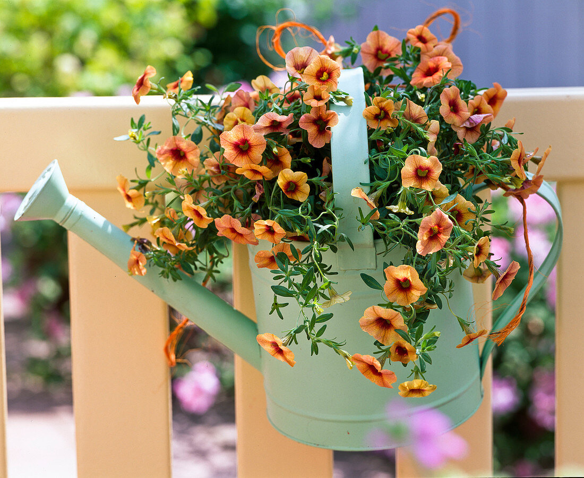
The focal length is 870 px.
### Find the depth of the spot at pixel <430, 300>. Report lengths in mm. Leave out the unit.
568

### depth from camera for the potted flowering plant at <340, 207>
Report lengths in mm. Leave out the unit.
562

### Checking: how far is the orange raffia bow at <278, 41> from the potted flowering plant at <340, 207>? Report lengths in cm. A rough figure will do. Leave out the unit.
19

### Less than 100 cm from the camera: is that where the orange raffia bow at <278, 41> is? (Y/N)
Y

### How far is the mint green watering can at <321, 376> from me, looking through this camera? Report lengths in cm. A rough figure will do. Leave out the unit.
62

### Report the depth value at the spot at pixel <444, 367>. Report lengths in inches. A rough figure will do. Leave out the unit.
25

